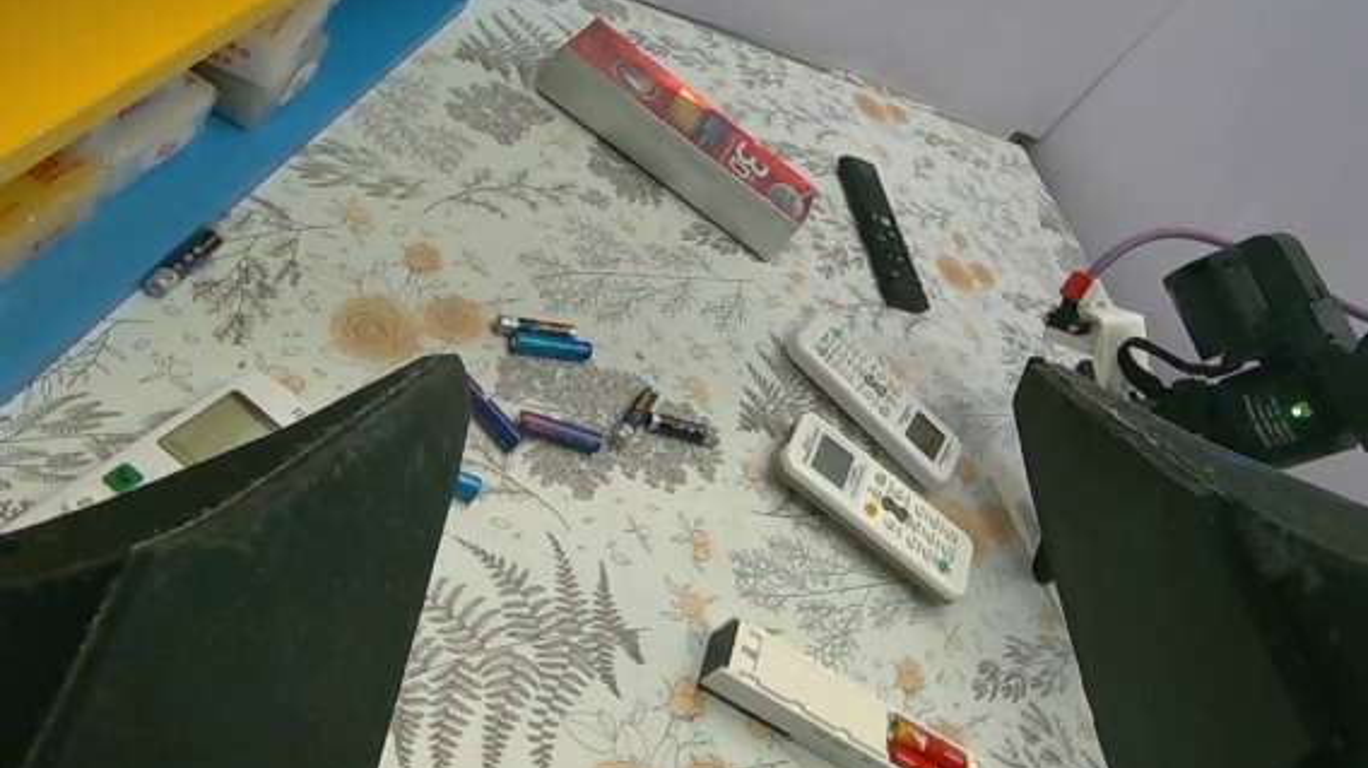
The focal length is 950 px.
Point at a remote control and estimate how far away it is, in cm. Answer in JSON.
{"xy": [822, 463], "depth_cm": 52.6}
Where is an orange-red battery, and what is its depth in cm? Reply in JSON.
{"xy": [940, 752], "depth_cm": 44.6}
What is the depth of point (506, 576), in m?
0.404
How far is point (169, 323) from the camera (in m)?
0.390
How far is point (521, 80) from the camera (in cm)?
62.8
